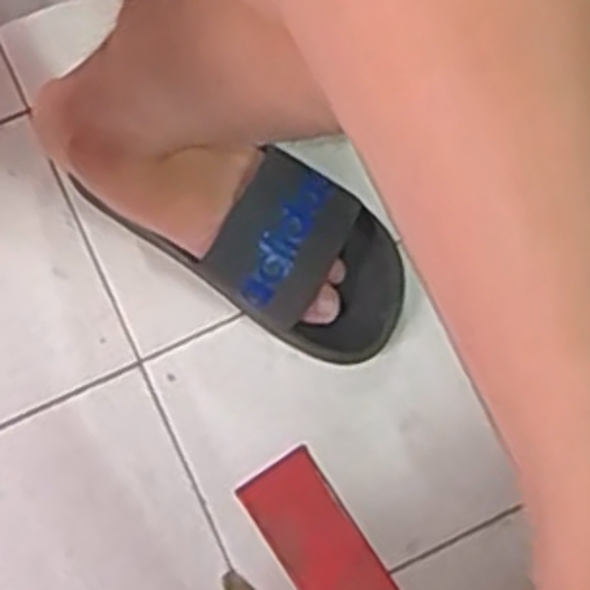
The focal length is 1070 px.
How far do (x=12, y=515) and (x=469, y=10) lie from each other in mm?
575

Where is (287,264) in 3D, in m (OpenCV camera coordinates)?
(-0.005, -0.020, 0.699)

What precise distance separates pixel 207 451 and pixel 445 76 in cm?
52.1

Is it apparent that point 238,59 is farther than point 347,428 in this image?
No

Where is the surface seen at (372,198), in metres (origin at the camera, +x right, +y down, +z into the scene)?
(0.055, -0.068, 0.751)

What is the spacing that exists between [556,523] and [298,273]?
1.544 ft

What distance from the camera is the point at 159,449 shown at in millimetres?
726

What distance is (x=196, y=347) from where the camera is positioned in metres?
0.738

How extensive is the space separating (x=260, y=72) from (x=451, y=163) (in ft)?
0.611

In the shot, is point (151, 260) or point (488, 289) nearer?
point (488, 289)

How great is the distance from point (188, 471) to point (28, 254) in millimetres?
187

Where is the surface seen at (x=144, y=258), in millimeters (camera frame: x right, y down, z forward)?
(-103, -26, 752)

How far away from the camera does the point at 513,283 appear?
0.244 m

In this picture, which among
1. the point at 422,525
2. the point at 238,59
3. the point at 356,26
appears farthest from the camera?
the point at 422,525

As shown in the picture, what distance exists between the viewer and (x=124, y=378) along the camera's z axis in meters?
0.736

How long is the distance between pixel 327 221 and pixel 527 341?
48.0cm

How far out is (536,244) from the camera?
240 millimetres

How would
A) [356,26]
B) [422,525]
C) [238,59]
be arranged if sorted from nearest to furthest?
[356,26]
[238,59]
[422,525]

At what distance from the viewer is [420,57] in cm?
23.3

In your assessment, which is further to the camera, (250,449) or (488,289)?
(250,449)

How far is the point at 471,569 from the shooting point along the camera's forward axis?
0.703 metres

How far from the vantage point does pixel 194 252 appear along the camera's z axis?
707mm

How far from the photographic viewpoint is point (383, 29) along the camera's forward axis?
0.766ft
